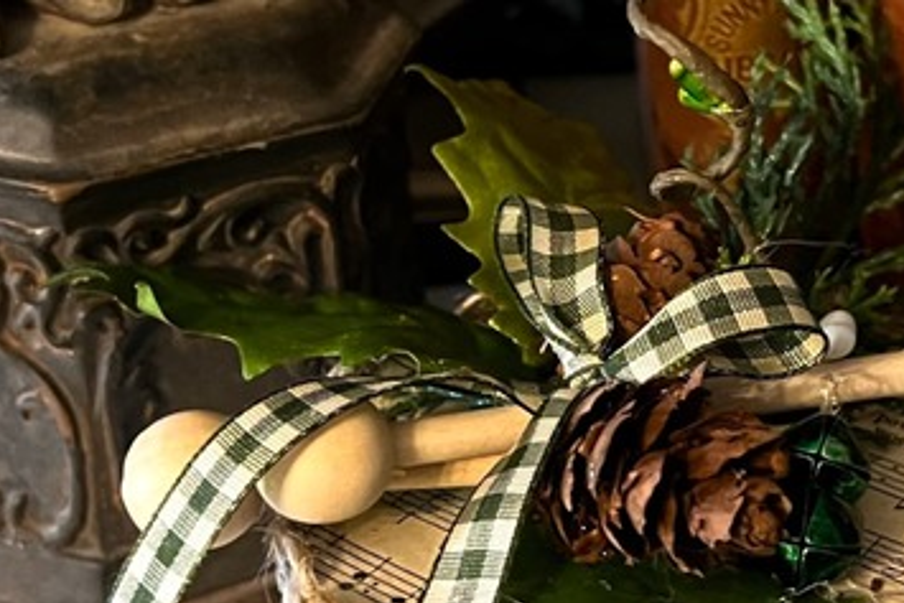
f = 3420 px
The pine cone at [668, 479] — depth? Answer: About 46.5 centimeters
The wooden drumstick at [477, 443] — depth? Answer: About 48.9 centimeters
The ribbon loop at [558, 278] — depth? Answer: About 49.2 centimeters
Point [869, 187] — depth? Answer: About 54.7 centimeters
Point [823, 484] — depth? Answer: About 47.7 centimeters
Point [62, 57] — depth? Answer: About 53.0 centimeters
